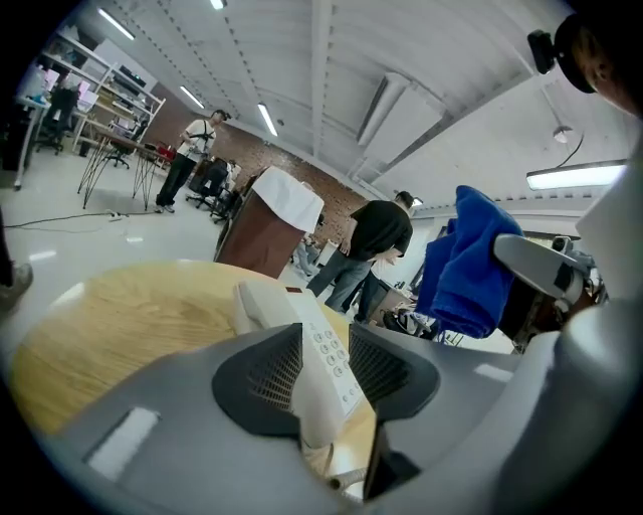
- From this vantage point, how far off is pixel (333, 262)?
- About 1385 millimetres
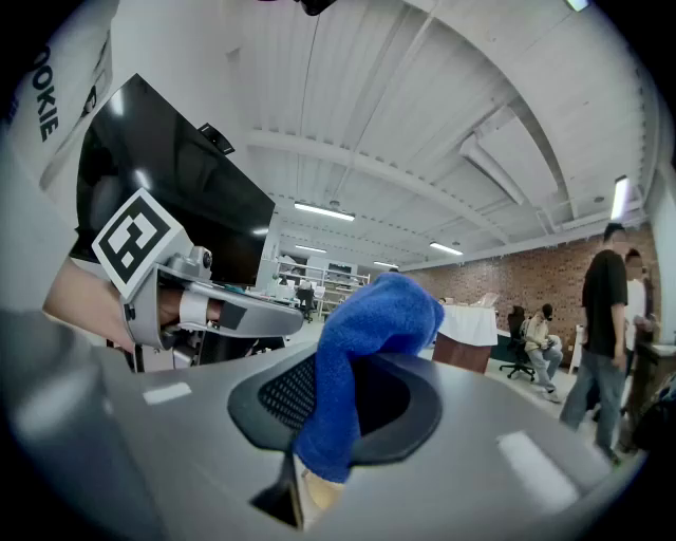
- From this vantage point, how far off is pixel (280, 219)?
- About 4518 millimetres
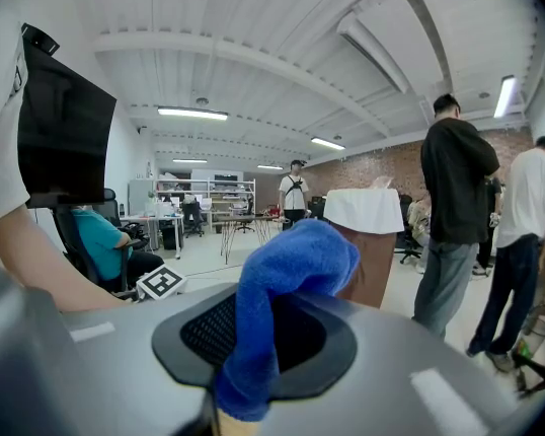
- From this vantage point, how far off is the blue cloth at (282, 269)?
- About 85 millimetres
